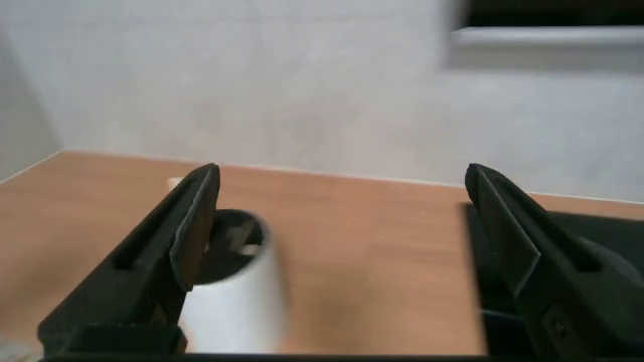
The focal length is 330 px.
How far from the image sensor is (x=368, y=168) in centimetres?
91.5

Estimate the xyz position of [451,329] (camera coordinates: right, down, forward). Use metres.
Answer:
(0.215, 0.246, 0.532)

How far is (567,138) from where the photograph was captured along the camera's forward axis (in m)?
0.76

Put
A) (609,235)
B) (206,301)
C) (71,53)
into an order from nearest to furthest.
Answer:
(206,301)
(609,235)
(71,53)

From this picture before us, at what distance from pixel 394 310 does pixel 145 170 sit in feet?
2.85

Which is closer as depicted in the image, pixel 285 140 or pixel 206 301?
pixel 206 301

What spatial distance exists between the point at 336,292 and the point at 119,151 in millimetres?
893

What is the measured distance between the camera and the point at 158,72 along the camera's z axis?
889mm

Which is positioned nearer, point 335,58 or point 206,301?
point 206,301

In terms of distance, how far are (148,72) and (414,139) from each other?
74.1cm

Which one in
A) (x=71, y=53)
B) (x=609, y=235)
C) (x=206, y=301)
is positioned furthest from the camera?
(x=71, y=53)

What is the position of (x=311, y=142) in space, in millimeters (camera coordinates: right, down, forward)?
(-24, -103, 907)

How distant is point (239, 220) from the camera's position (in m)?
0.49

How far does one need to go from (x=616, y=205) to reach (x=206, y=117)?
1.07 m

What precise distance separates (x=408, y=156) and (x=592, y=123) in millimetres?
414

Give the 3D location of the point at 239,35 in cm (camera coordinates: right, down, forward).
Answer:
(-19.3, -34.8, 78.8)

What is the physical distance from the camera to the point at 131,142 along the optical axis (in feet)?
3.43

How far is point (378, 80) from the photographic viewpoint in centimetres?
77.9

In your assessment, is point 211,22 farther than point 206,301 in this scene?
Yes

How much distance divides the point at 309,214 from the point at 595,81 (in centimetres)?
69.1

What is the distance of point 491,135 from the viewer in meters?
0.80

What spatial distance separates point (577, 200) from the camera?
799 mm

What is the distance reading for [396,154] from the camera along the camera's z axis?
87.5 cm
